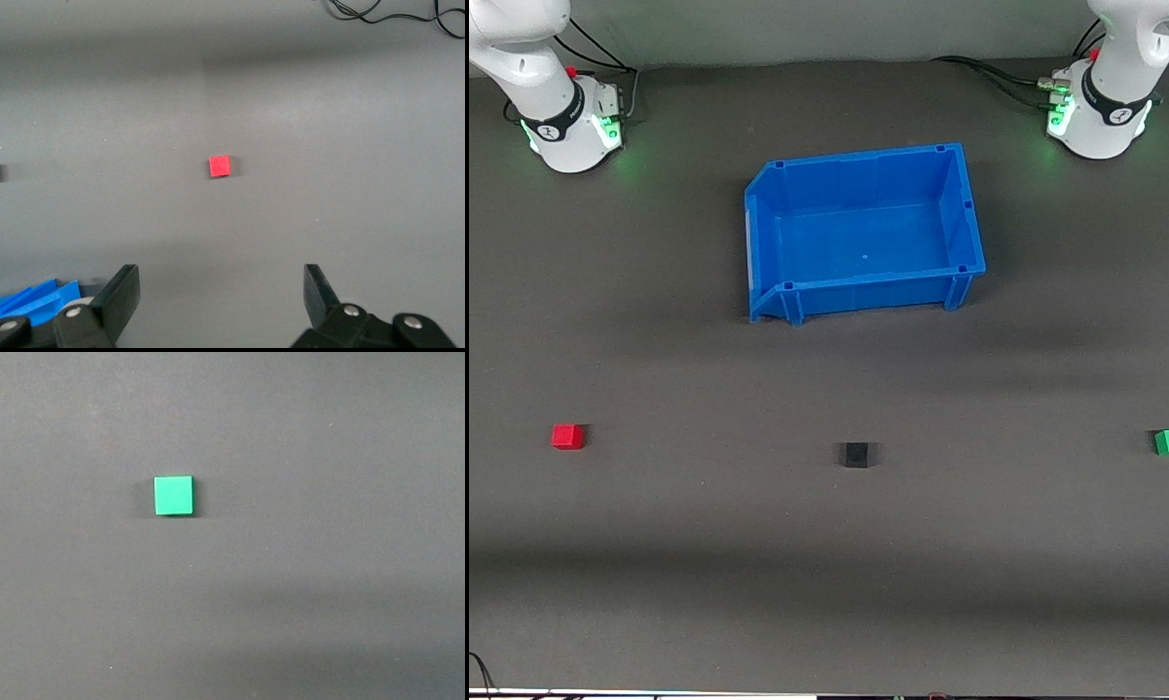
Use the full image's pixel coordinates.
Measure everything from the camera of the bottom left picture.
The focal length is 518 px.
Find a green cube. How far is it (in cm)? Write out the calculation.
Location: (176, 494)
Opposite edges: (172, 476), (172, 515)
Apparent size = 515 - 476 = 39 px
Actual size ≈ 3.7 cm
Depth = focal length · actual size / apparent size = 518 · 3.7 / 39 = 49.1 cm
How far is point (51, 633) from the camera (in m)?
0.557
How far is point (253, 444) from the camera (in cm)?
51.1
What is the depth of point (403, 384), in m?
0.495
